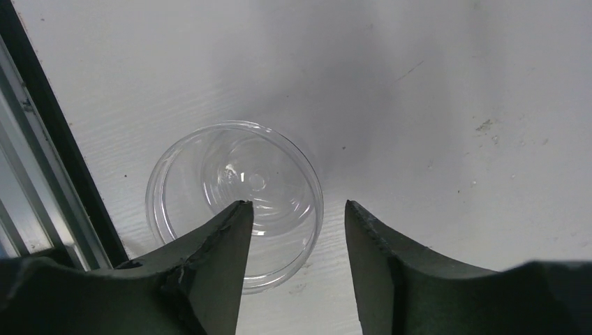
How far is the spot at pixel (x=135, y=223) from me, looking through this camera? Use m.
approximately 0.208 m

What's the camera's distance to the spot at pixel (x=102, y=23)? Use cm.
approximately 17.8 cm

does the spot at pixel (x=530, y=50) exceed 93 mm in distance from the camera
yes

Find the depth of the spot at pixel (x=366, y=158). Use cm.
approximately 18.6 cm

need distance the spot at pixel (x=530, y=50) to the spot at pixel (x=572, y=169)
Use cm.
approximately 7.6 cm

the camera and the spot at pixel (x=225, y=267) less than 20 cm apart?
yes

